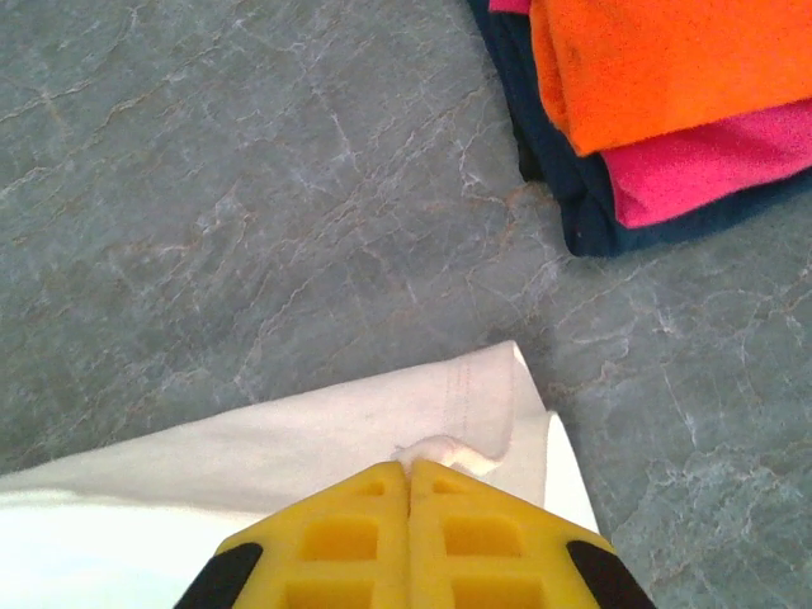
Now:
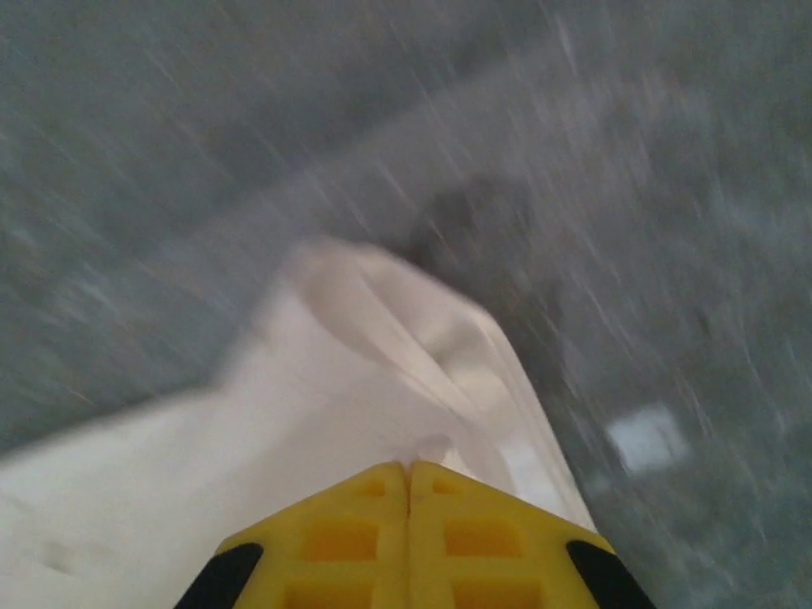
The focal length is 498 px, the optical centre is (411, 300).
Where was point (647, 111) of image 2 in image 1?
[752, 485]
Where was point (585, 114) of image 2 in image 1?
[703, 479]
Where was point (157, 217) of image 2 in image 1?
hidden
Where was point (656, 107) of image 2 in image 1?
[759, 484]
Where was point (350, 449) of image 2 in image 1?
out of view
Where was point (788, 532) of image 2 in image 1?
out of view
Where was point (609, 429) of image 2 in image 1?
out of view
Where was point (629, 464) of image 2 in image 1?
out of view
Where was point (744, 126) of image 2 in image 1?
out of view
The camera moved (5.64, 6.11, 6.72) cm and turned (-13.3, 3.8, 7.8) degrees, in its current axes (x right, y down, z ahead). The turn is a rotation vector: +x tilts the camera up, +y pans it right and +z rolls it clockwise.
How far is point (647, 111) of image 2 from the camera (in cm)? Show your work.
Match in image 1: (752, 485)
Lens distortion: small
With the camera's turn undone = (752, 485) rotated by (13.3, -3.8, -7.8) degrees = (704, 316)
Disparity in y = 316 - 111 = 205 px
Pixels from centre = 316 - 300 = 16 px
Depth = (focal length * move down - pixels from centre * move ahead) / disparity = (498 * 6.11 - 16 * 6.72) / 205 = (3042.78 - 107.52) / 205 = 2935.26 / 205 = 14.3 cm
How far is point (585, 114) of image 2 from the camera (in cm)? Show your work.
Match in image 1: (703, 479)
Lens distortion: small
With the camera's turn undone = (703, 479) rotated by (13.3, -3.8, -7.8) degrees = (661, 318)
Disparity in y = 318 - 114 = 204 px
Pixels from centre = 318 - 300 = 18 px
Depth = (focal length * move down - pixels from centre * move ahead) / disparity = (498 * 6.11 - 18 * 6.72) / 204 = (3042.78 - 120.96) / 204 = 2921.82 / 204 = 14.3 cm
